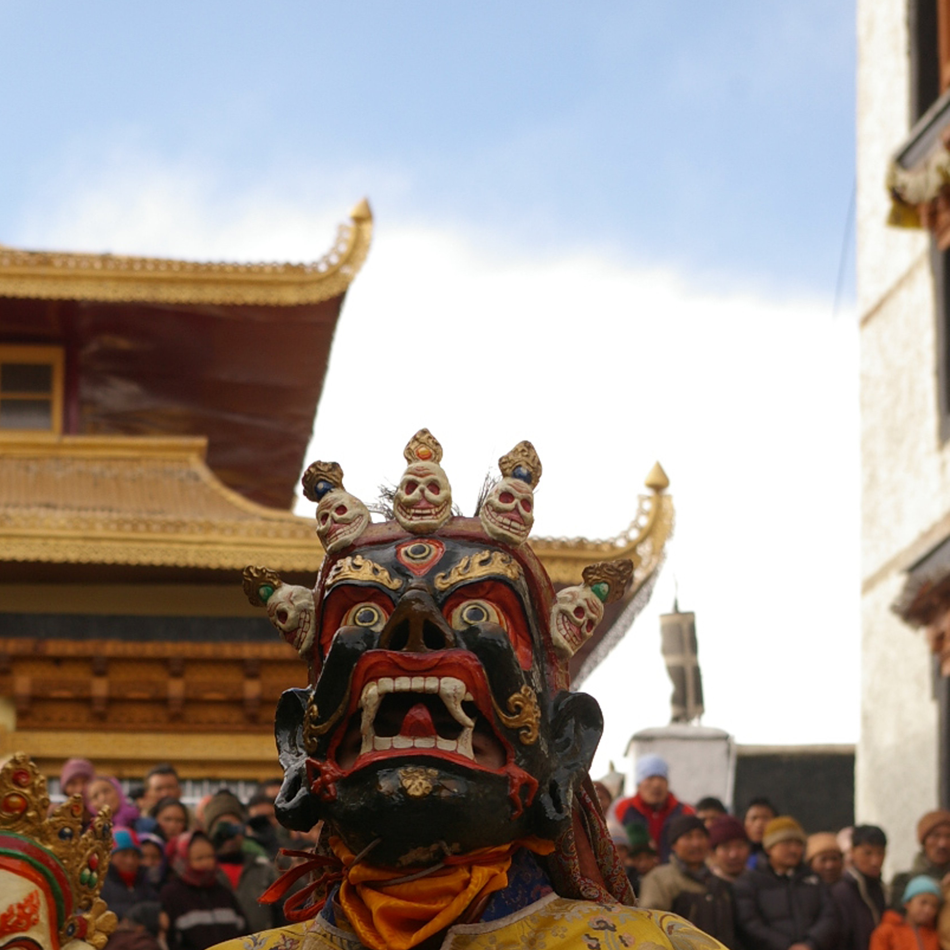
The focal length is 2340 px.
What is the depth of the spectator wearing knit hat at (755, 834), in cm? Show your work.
Opposite edges: (770, 803), (748, 867)
Actual size ~ 31.2 cm
Size in the image = sqrt((770 - 748)**2 + (867 - 803)**2) = 68 px
Depth = focal length * actual size / size in the image = 2340 * 31.2 / 68 = 1073.6 cm
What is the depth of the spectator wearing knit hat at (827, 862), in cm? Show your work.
Opposite edges: (829, 832), (829, 886)
Actual size ~ 22.2 cm
Size in the image = 886 - 832 = 54 px
Depth = focal length * actual size / size in the image = 2340 * 22.2 / 54 = 962.0 cm
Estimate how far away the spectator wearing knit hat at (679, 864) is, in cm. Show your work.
Opposite edges: (694, 814), (657, 909)
Actual size ~ 38.6 cm
Size in the image = sqrt((694 - 657)**2 + (909 - 814)**2) = 102 px
Depth = focal length * actual size / size in the image = 2340 * 38.6 / 102 = 885.5 cm
